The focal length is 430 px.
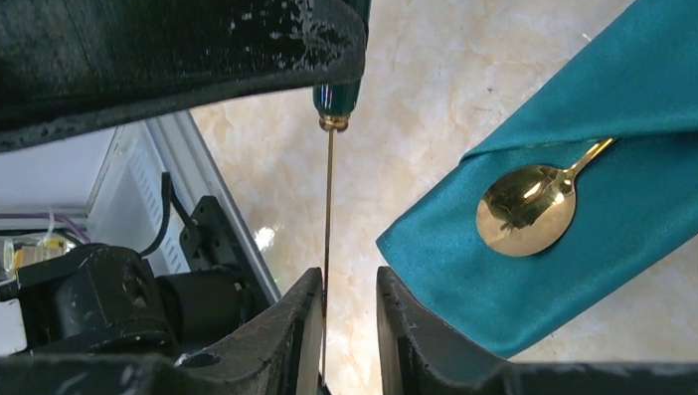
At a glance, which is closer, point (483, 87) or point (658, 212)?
point (658, 212)

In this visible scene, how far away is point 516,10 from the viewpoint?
21.7 cm

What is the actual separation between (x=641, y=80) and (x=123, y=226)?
545 mm

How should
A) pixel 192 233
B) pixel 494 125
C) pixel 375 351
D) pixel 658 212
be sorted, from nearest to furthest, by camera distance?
pixel 658 212 < pixel 494 125 < pixel 375 351 < pixel 192 233

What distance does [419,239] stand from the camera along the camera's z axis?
231mm

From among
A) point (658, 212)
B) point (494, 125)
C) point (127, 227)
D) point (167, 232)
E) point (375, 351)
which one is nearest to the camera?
point (658, 212)

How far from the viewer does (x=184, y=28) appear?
0.078 m

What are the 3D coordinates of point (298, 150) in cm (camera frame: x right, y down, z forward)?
(-3.7, -3.5, 32.6)

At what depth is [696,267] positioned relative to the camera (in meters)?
0.165

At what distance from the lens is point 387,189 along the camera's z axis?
0.270 meters

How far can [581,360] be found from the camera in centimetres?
19.3

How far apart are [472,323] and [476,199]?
0.203ft

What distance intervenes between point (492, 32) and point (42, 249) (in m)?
0.646

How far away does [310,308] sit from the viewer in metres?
0.112

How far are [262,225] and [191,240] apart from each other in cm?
9.3

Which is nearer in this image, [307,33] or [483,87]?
[307,33]

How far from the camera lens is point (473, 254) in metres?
0.215

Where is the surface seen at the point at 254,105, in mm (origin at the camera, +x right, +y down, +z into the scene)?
(-79, -76, 364)

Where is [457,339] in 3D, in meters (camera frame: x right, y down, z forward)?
(0.022, 0.028, 0.083)

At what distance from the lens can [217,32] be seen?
3.12 inches

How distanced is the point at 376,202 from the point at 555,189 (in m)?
0.115

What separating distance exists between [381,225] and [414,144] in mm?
55
